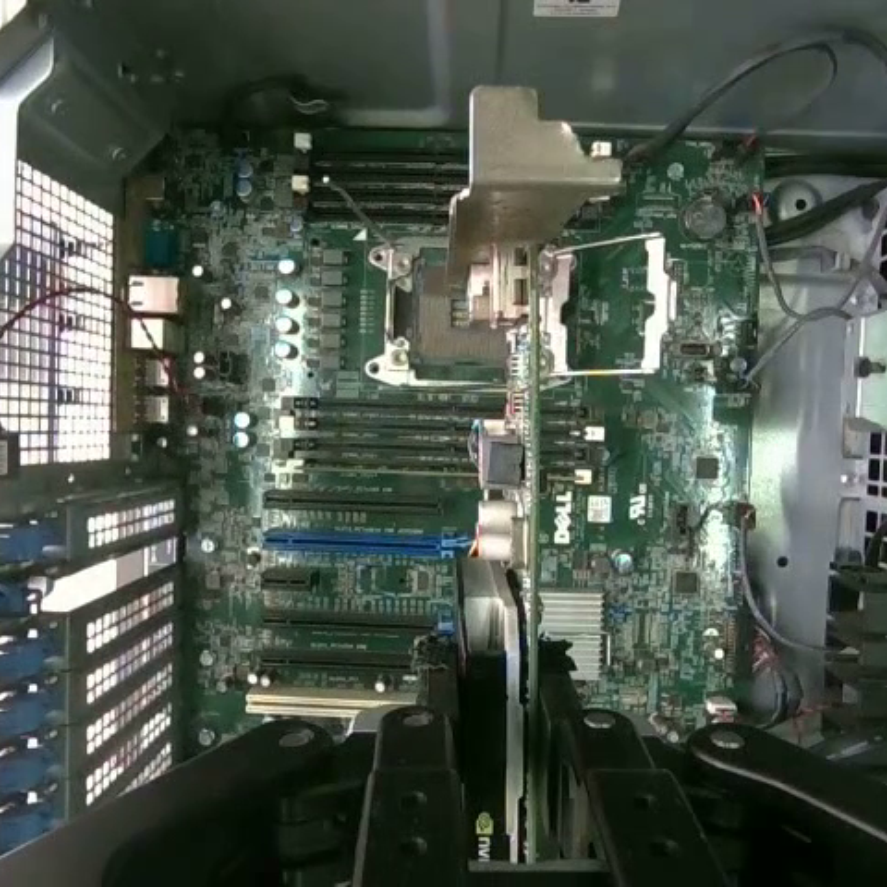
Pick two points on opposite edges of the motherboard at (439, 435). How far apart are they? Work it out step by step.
Real span: about 29.8 cm
Edges: (150, 438), (749, 432)
Span in pixels = sqrt((749 - 150)^2 + (438 - 432)^2) = 599 px
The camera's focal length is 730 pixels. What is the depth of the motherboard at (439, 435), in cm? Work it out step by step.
Distance = focal length * real span / span in pixels = 730 * 29.8 / 599 = 36.3 cm
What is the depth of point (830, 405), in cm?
37.6
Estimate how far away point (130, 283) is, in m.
0.34
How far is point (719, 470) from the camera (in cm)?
36.3
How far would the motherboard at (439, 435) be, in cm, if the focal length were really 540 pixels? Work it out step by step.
Distance = focal length * real span / span in pixels = 540 * 29.8 / 599 = 26.9 cm
